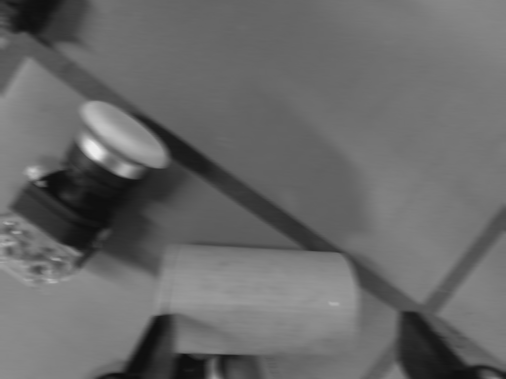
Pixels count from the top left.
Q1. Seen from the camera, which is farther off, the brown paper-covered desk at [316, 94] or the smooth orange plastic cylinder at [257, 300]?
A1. the brown paper-covered desk

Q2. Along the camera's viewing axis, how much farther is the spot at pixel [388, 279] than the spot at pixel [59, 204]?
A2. 1.9 inches

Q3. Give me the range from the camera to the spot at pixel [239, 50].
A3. 6.7 inches

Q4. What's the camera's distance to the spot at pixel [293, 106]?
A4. 6.9 inches

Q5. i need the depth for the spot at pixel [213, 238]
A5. 7.3 inches

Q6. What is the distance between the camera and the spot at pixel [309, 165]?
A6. 7.1 inches

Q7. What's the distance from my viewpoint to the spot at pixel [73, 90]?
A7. 6.6 inches

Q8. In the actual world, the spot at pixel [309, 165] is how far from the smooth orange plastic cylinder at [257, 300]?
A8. 2.8 inches

